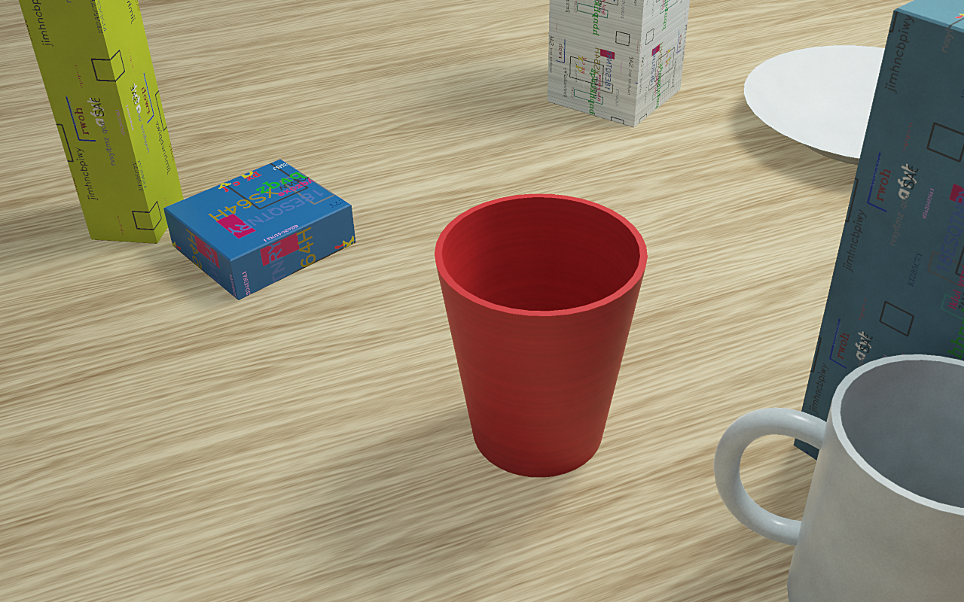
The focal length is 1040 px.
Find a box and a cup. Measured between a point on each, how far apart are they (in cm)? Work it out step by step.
Box: pixel (260, 227), depth ~ 58.1 cm
Cup: pixel (539, 357), depth ~ 40.9 cm
Difference across the image ~ 15.9 cm
Depth difference = 58.1 - 40.9 = 17.2 cm
Straight-line distance = sqrt(difference across the image**2 + depth difference**2) = sqrt(15.9**2 + 17.2**2) = 23.4 cm
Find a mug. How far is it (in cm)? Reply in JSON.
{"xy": [857, 506], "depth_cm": 34.7}
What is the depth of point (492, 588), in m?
0.420
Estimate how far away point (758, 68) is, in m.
0.736
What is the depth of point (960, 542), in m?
0.330
